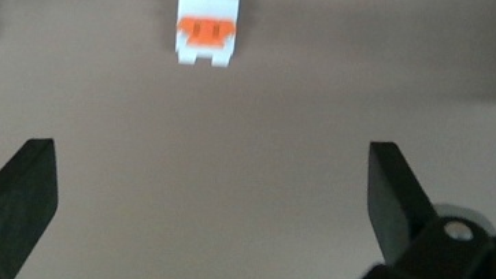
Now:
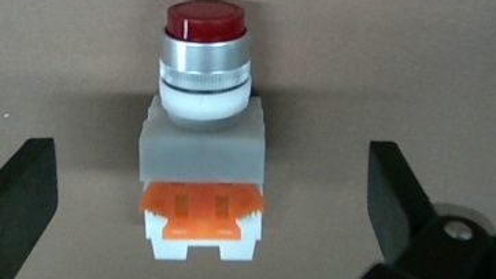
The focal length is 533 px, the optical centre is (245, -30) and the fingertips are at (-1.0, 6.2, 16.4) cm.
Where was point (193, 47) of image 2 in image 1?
out of view
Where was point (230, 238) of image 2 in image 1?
[218, 49]
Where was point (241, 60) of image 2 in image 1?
out of view
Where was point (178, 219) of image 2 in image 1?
[194, 36]
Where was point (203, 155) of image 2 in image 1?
[208, 5]
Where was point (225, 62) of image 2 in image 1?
out of view
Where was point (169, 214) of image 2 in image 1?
[190, 32]
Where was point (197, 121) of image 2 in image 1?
out of view
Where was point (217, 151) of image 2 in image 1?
[215, 4]
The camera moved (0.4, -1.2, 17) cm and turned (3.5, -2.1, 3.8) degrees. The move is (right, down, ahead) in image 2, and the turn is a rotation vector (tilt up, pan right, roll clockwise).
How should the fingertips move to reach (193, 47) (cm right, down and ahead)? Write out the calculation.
In image 1: out of view, so can't triangulate
Depth ≈ 15.3 cm
Right of the camera = (x - centre x) × depth / focal length = (193 - 245) × 15.3 / 533 = -1.5 cm
Down from the camera = (y - centre y) × depth / focal length = (47 - (-30)) × 15.3 / 533 = 2.2 cm
From the fingertips = (right, down, depth) - fingertips = (-1.5, 2.2, 15.3) - (-1.0, 6.2, 16.4) = (-0.5, -4.0, -1.1) cm
Is that point where the fingertips would close? no
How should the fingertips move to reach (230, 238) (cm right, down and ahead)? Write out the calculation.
In image 1: (218, 49)
Lens distortion: small
Without the rotation = (218, 49) rotated by (-3.5, 2.1, -3.8) degrees = (244, 83)
Disparity in y = 83 - 238 = -155 px
Pixels from centre = 83 - (-30) = 113 px
Depth = (focal length × move down - pixels from centre × move ahead) / disparity = (533 × (-1.2) - 113 × 17) / (-155) = (-639.6 - 1921) / (-155) = -2560.6 / (-155) = 16.5 cm
Right of the camera = (x - centre x) × depth / focal length = (230 - 245) × 16.5 / 533 = -0.5 cm
Down from the camera = (y - centre y) × depth / focal length = (238 - (-30)) × 16.5 / 533 = 8.3 cm
From the fingertips = (right, down, depth) - fingertips = (-0.5, 8.3, 16.5) - (-1.0, 6.2, 16.4) = (0.5, 2.1, 0.1) cm
Is that point where the fingertips would close? no
